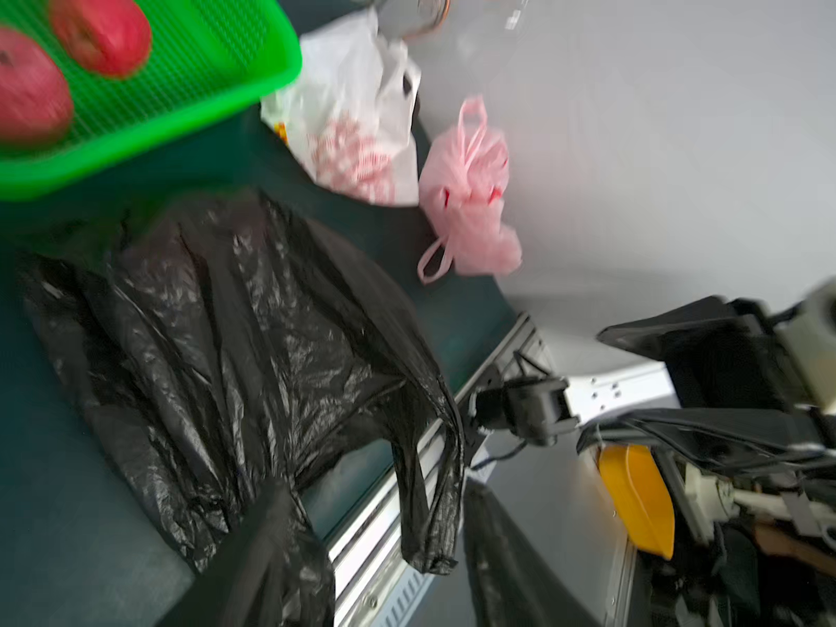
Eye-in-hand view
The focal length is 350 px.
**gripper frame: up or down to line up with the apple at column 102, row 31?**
Up.

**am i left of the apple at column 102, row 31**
No

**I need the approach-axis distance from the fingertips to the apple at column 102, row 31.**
317 millimeters.

